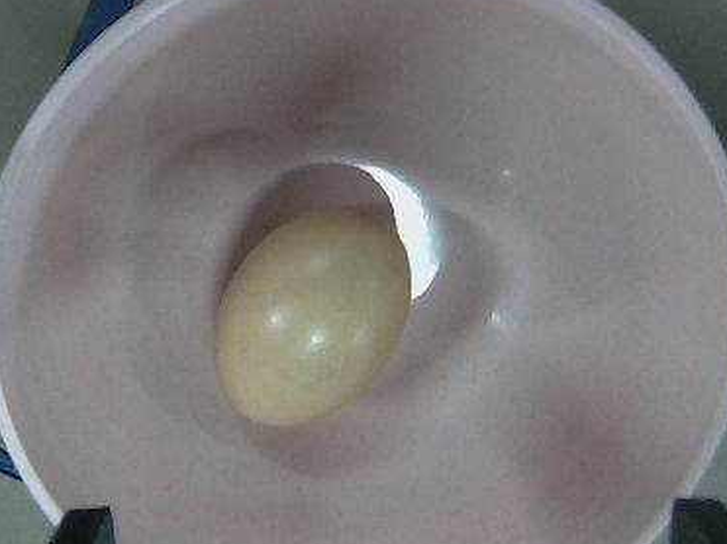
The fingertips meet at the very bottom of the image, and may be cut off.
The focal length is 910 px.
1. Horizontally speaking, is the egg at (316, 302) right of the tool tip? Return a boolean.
false
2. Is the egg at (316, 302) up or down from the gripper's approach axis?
up
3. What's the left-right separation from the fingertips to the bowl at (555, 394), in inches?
1.9 in to the right
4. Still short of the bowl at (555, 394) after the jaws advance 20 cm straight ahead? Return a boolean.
false
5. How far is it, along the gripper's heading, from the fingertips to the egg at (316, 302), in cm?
5.0 cm
